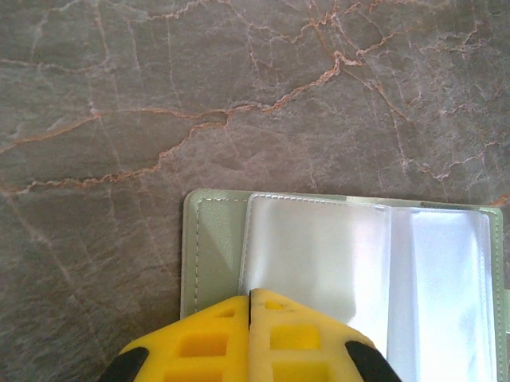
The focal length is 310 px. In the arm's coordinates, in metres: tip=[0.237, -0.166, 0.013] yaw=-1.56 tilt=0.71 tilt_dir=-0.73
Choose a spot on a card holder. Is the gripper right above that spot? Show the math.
Card holder: at (343, 263)
Spot straight below the gripper: (247, 303)
Error right in the image ≈ 0.037 m
Error up in the image ≈ 0.010 m
Image right, in the arm's axes = (cos(yaw), sin(yaw)) = (cos(-1.56), sin(-1.56)) = (0.011, -1.000)
Image up, in the arm's axes = (-sin(yaw), cos(yaw)) = (1.000, 0.011)
Move = error right · image right + error up · image up = 0.037 · (0.011, -1.000) + 0.010 · (1.000, 0.011) = (0.010, -0.037) m
Target = tip + move = (0.237, -0.166) + (0.010, -0.037) = (0.247, -0.203) m
Distance to move = √(0.010² + (-0.037)²) = 0.038 m
Lined up (within 0.02 m)? 0.038 ≥ 0.02, so no
